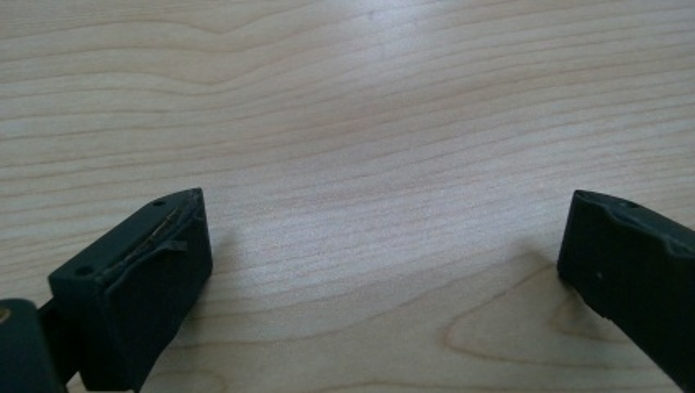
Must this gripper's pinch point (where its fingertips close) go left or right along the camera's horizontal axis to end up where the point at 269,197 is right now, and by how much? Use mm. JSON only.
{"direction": "left", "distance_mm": 34}

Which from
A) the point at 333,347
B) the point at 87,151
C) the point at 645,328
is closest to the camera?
the point at 645,328

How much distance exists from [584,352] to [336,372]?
6.2 centimetres

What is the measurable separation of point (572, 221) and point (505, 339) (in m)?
0.034

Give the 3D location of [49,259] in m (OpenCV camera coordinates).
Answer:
(-0.085, 0.018, 0.101)

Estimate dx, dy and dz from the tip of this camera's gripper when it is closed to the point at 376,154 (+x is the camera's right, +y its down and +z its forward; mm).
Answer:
(-1, -20, 0)

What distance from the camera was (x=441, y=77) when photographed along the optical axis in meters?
0.125

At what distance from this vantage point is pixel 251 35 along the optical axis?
135mm

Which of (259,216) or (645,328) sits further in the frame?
(259,216)

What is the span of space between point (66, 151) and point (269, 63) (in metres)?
0.073

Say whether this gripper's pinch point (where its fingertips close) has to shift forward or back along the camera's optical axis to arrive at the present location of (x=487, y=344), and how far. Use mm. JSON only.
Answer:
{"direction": "back", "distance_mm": 23}

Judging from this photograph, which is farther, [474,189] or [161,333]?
[474,189]

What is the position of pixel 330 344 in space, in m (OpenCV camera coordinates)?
(-0.004, 0.038, 0.090)

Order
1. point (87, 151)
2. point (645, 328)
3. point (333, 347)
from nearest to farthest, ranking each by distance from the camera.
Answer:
point (645, 328) → point (333, 347) → point (87, 151)

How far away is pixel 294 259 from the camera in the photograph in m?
0.100

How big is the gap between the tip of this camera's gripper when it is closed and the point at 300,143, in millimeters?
35

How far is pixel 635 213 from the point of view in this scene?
7.0 cm

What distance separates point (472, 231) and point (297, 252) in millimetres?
51

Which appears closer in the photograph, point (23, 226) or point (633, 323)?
point (633, 323)

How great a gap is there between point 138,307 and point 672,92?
0.549ft

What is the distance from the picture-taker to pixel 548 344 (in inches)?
3.52

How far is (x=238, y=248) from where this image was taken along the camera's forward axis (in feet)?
0.332

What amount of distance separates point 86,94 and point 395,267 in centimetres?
12.3

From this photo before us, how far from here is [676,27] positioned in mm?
131

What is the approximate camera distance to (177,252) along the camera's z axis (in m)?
0.072

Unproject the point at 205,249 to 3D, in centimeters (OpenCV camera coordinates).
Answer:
(-3.3, 1.3, 8.3)

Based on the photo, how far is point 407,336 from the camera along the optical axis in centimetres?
9.1
